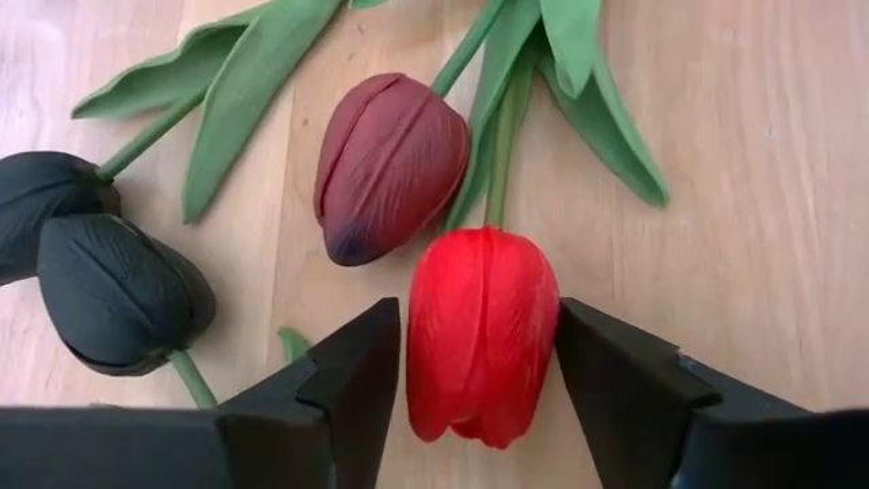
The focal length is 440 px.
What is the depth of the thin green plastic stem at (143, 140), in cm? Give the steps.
True size: about 4.0 cm
Opposite edges: (100, 178), (201, 91)
Apparent size = sqrt((201 - 100)^2 + (178 - 91)^2) = 133 px
Distance from the camera = focal length * true size / apparent size = 440 * 4.0 / 133 = 13.2 cm
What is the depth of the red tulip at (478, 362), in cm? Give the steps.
True size: about 4.6 cm
Opposite edges: (471, 438), (491, 228)
Apparent size = sqrt((491 - 471)^2 + (438 - 228)^2) = 211 px
Distance from the camera = focal length * true size / apparent size = 440 * 4.6 / 211 = 9.6 cm
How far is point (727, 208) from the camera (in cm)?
11.2
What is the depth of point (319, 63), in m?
0.143
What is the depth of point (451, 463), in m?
0.114
